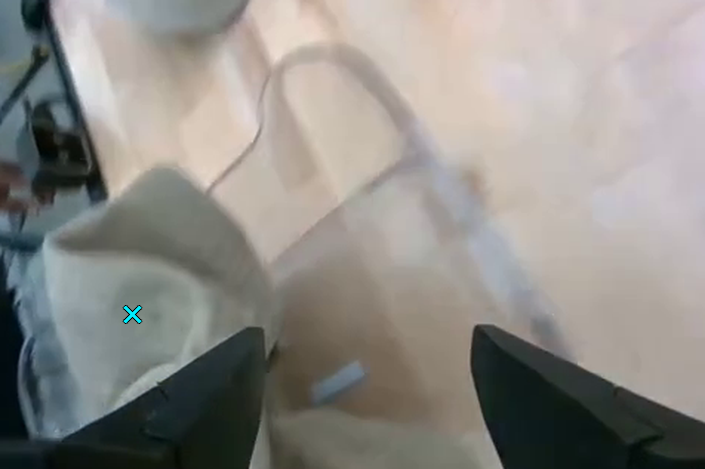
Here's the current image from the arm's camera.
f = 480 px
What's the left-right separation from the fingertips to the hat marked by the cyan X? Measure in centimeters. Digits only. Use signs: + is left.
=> 8.8
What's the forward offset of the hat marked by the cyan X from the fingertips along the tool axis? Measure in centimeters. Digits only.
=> 8.0
